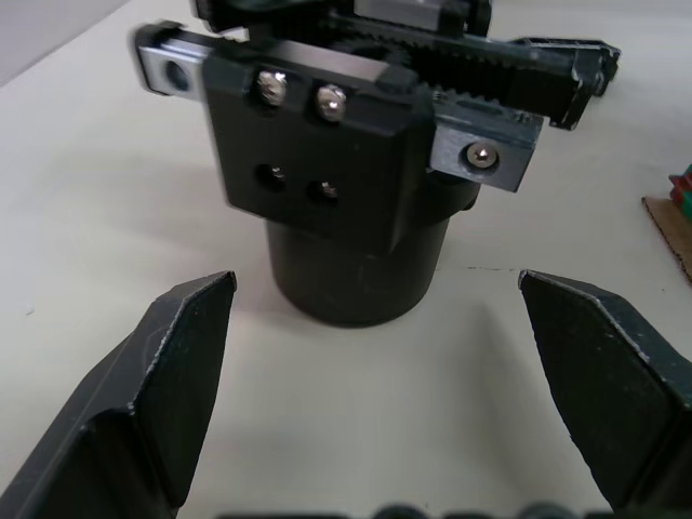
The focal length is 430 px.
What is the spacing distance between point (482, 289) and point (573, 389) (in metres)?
0.044

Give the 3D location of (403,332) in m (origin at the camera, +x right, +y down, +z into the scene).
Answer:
(0.015, 0.019, 0.109)

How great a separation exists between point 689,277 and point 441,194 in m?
0.096

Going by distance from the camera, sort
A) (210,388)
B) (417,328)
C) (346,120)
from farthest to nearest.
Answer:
(417,328) → (210,388) → (346,120)

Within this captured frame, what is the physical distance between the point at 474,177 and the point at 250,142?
0.037 metres

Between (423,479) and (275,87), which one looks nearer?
(275,87)

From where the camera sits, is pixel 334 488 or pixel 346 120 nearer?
pixel 346 120

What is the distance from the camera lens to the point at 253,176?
0.072 meters

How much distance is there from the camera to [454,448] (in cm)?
8.9

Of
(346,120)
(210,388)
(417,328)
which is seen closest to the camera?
(346,120)

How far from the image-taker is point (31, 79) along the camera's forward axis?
20.6 centimetres

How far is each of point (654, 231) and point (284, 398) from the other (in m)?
0.126

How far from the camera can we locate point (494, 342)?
0.351ft

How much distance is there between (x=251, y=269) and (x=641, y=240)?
12.1 centimetres

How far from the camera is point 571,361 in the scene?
0.078 metres

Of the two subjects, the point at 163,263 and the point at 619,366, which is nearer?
the point at 619,366

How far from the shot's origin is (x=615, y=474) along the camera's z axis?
6.7 cm

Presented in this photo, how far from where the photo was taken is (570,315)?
0.079m

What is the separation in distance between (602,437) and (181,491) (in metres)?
0.069

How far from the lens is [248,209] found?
77 mm

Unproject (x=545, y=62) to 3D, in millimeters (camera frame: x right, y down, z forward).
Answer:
(34, -34, 73)

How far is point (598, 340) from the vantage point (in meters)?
0.071

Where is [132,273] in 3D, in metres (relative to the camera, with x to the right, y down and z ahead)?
(-0.061, 0.004, 0.121)
